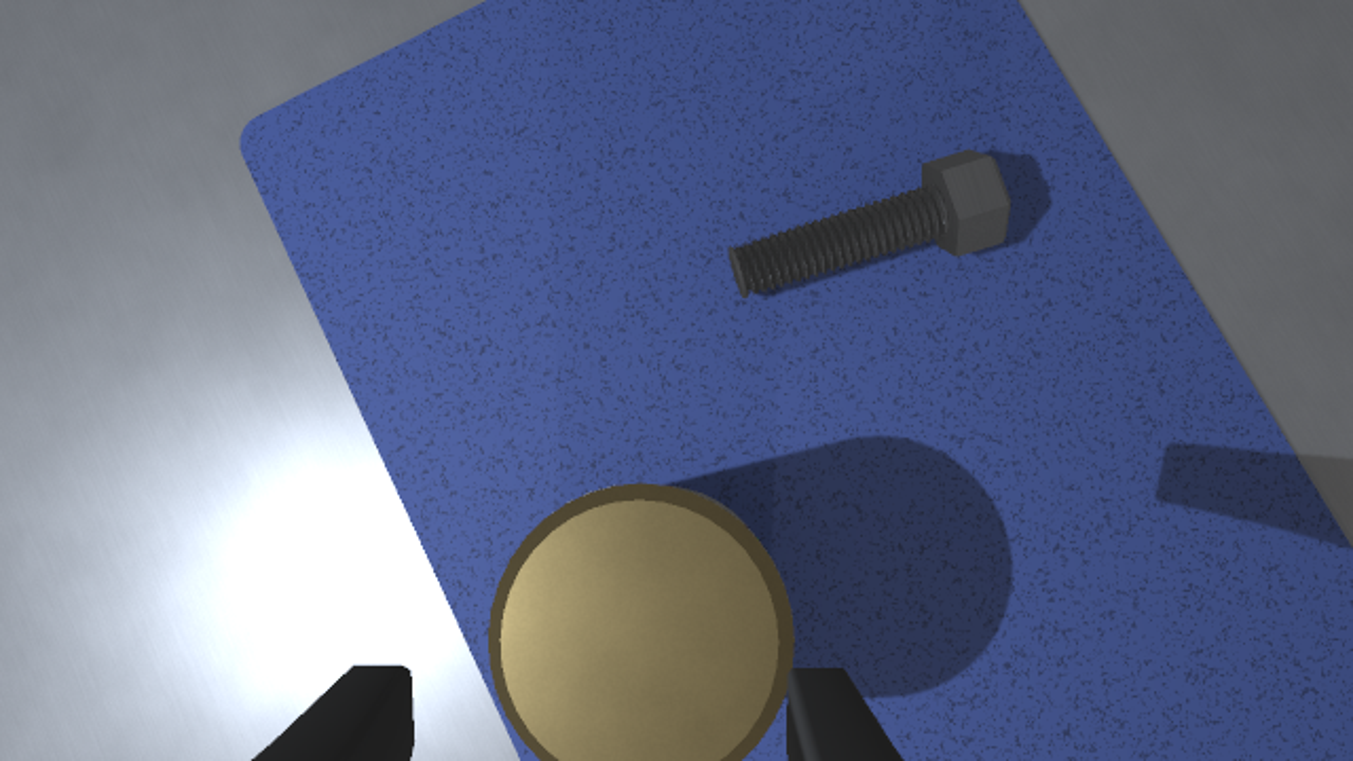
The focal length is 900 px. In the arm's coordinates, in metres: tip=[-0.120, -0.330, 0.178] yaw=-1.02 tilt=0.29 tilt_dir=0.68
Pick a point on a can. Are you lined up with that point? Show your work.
Can: at (641, 630)
Going straight down, the gripper lands at: (660, 600)
Error right in the image ≈ -0.005 m
Error up in the image ≈ -0.008 m
Image right, in the arm's axes = (cos(yaw), sin(yaw)) = (cos(-1.02), sin(-1.02)) = (0.523, -0.852)
Image up, in the arm's axes = (-sin(yaw), cos(yaw)) = (0.852, 0.523)
Move = error right × image right + error up × image up = -0.005 × (0.523, -0.852) + (-0.008) × (0.852, 0.523) = (-0.009, 0.000) m
Target = tip + move = (-0.120, -0.330) + (-0.009, 0.000) = (-0.129, -0.330) m
Length of the move = √((-0.009)² + 0.000²) = 0.009 m
Lined up (within 0.02 m)? 0.009 < 0.02, so yes
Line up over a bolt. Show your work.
Bolt: at (939, 210)
Going straight down, the gripper lands at: (660, 600)
Error right in the image ≈ 0.091 m
Error up in the image ≈ 0.123 m
Image right, in the arm's axes = (cos(yaw), sin(yaw)) = (cos(-1.02), sin(-1.02)) = (0.523, -0.852)
Image up, in the arm's axes = (-sin(yaw), cos(yaw)) = (0.852, 0.523)
Move = error right × image right + error up × image up = 0.091 × (0.523, -0.852) + 0.123 × (0.852, 0.523) = (0.152, -0.013) m
Target = tip + move = (-0.120, -0.330) + (0.152, -0.013) = (0.032, -0.343) m
Length of the move = √(0.152² + (-0.013)²) = 0.153 m
Lined up before the move (within 0.02 m)? 0.153 ≥ 0.02, so no
